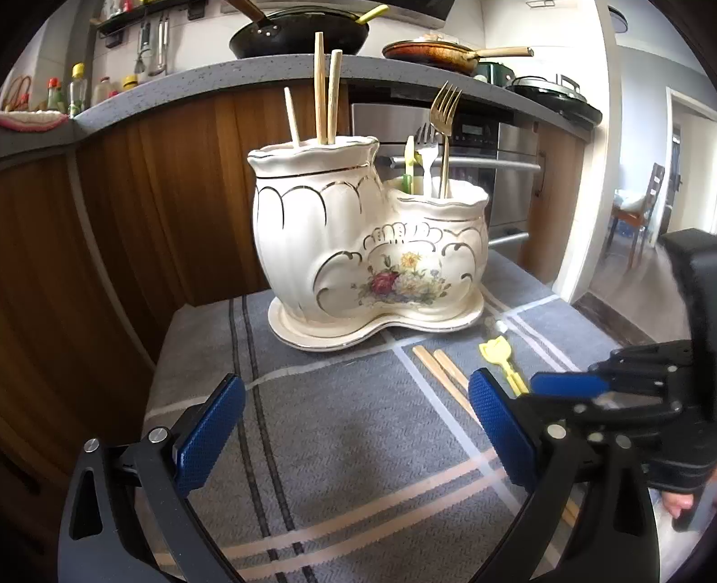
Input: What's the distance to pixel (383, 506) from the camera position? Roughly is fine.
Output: around 5 inches
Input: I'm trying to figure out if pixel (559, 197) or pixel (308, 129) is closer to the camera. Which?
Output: pixel (308, 129)
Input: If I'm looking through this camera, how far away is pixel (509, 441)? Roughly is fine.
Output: around 3 inches
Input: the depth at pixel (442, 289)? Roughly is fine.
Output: around 7 inches
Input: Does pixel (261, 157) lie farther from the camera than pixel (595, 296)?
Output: no
